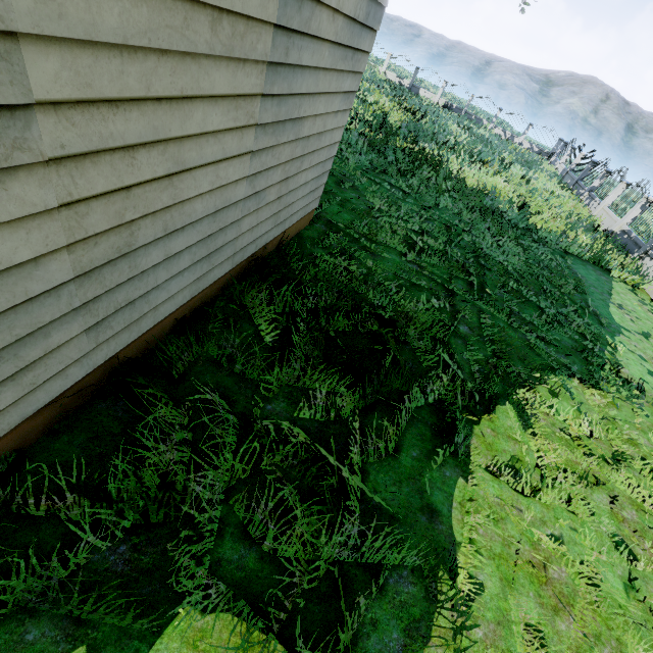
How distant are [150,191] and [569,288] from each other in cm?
1065

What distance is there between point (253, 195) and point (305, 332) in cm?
175

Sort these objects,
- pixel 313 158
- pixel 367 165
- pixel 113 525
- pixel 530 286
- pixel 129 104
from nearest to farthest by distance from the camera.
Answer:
pixel 129 104
pixel 113 525
pixel 313 158
pixel 530 286
pixel 367 165

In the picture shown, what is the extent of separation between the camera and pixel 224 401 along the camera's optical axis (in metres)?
3.39

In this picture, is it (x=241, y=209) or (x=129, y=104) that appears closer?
(x=129, y=104)

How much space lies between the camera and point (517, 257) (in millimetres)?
9508

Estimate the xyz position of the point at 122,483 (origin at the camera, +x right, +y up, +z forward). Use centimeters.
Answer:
(-153, -117, 245)

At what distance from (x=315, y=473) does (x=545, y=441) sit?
10.7 ft

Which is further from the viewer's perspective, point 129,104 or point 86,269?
point 86,269

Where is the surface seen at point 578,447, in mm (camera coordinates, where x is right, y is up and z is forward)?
(3671, -1765, 4766)

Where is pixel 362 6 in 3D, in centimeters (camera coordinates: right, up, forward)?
(43, 380, 388)

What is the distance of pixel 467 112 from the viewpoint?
107ft

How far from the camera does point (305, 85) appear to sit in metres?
3.59

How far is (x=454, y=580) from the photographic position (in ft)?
9.71

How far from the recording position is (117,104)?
1.81 m

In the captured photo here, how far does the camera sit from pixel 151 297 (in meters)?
3.00

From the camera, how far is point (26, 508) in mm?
2254

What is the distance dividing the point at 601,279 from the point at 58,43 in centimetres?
1446

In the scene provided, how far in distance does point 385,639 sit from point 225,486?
1.70m

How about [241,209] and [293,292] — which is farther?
[293,292]

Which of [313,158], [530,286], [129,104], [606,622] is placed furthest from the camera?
[530,286]

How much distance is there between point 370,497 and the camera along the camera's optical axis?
10.6 feet

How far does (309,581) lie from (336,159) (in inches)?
404
